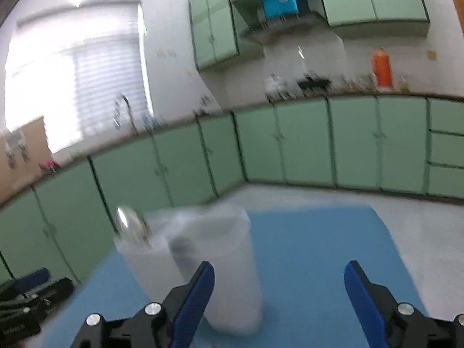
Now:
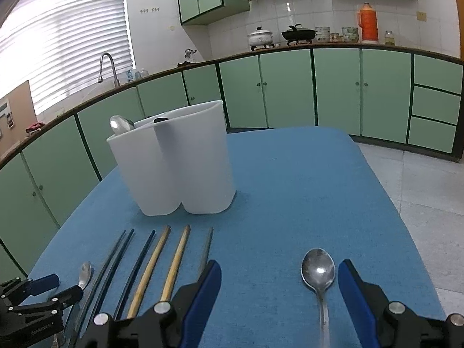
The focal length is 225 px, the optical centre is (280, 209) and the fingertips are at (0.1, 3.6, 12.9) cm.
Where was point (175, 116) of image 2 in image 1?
[193, 231]
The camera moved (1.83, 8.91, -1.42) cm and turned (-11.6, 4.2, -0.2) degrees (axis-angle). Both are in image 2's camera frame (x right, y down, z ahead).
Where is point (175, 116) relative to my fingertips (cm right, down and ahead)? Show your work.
Same point in image 1: (193, 231)
Lens distortion: too large to triangulate
Depth ≈ 23.5 cm
Right of the camera ≈ -12.9 cm
Down from the camera ≈ -11.4 cm
Offset = (right, down, depth) − fingertips = (-12.9, -11.4, 23.5) − (0.1, 3.6, 12.9) = (-13.0, -15.0, 10.6) cm
Would closing now pinch that exact spot? no
